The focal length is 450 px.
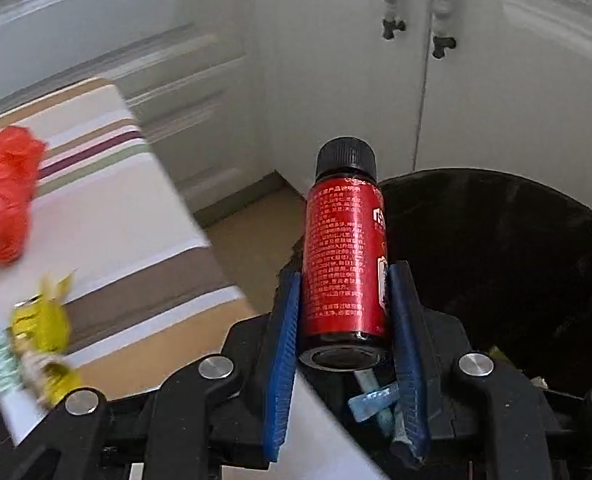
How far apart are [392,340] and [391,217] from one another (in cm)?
24.9

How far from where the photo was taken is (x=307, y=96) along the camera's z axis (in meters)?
0.750

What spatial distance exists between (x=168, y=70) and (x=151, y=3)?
0.433ft

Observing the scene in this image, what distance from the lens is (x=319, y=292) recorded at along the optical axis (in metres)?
0.113

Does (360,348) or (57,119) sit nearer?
(360,348)

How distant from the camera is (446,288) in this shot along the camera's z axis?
394 mm

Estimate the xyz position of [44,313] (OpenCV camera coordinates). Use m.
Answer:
(-0.111, 0.036, 0.174)

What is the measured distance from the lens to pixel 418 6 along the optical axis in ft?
1.464

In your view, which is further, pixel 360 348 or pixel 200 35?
pixel 200 35

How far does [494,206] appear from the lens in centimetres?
34.8

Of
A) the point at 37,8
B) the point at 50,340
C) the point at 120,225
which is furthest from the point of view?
the point at 37,8

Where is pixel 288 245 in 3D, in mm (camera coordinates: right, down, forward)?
(-16, 12, 989)

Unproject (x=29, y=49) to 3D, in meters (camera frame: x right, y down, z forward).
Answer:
(-0.424, -0.272, 0.556)

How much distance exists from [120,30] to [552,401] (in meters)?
0.749

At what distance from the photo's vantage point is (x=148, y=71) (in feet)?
2.334

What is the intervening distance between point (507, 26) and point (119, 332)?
424 millimetres

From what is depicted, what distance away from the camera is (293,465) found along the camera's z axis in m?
0.147

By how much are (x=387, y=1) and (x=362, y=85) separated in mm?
173

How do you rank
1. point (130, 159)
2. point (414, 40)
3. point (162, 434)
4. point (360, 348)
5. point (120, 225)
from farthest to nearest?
point (414, 40), point (130, 159), point (120, 225), point (360, 348), point (162, 434)

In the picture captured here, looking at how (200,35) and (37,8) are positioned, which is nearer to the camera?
(37,8)

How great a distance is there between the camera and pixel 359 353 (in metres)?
0.109

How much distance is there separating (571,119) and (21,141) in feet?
1.515

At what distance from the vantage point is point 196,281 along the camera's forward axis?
0.672 ft
